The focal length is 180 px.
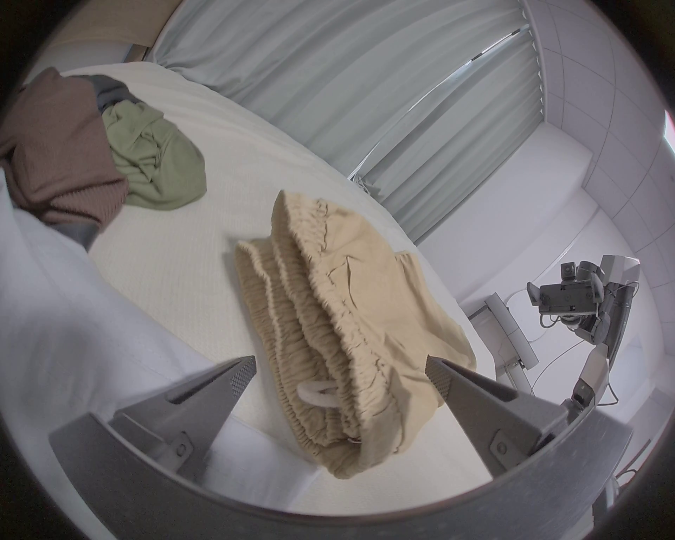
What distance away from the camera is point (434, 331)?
0.276m

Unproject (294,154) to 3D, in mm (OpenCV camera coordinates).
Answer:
(-137, -366, 510)

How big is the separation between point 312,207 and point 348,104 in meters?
1.178

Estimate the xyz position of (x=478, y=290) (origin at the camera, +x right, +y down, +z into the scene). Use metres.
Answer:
(1.723, 0.248, 1.883)

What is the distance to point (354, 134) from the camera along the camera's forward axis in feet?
3.303

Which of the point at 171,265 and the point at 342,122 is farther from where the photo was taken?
the point at 342,122

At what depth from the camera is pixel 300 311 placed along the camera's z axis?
90 mm

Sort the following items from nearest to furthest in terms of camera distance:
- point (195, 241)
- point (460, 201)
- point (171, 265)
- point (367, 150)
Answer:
point (171, 265) → point (195, 241) → point (367, 150) → point (460, 201)

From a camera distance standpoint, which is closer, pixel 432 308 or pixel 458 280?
pixel 432 308

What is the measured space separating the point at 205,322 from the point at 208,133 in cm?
31.1

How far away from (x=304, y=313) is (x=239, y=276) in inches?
2.24

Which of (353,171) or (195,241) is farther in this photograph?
(353,171)

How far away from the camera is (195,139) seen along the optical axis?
0.178 meters

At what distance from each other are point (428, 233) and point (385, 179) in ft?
3.527

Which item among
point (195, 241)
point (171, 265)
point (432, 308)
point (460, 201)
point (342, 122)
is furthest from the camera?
point (460, 201)

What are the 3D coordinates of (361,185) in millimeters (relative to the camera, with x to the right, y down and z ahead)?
(191, -664, 1338)

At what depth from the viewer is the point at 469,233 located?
5.982 feet

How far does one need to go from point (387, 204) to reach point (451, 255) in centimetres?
104.8

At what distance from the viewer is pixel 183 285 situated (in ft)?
0.284

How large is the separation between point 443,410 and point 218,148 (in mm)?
473

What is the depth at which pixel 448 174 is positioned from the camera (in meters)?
1.456

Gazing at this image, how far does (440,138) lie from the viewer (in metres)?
1.127

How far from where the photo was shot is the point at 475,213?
1.762 metres
